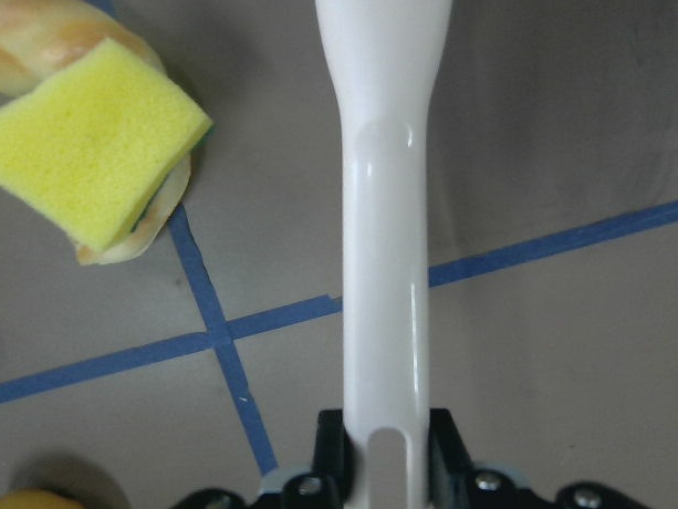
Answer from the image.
[request] Could you estimate how far point x=194, y=195 is from the camera, in centimeters? Reply in plain English.
[reply] About 22cm.
[request] Need to know the nearer one: point x=504, y=79 or point x=241, y=436. Reply in plain English.
[reply] Should be point x=504, y=79.
[request] Which has the lower depth value, point x=402, y=122 or point x=490, y=236? Reply in plain English.
[reply] It looks like point x=402, y=122 is nearer.
[request] Report the point-to-point distance between point x=402, y=122 and point x=241, y=436. I need it in centimeters. Reply in plain English.
[reply] 18cm or so.
[request] How far into the scene is point x=310, y=433, counting from the camera, in centimeters? Reply in plain English.
[reply] I'd say 26cm.
[request] Check whether the distance from the camera to point x=466, y=366 is below 40cm.
[reply] yes
[request] Kindly provide the distance between point x=310, y=433 and point x=490, y=236. I need it in centimeters. Reply in plain English.
[reply] 13cm or so.
[request] So how far is point x=194, y=195 from point x=504, y=79, in centimeters? Reply in plain English.
[reply] The distance is about 14cm.
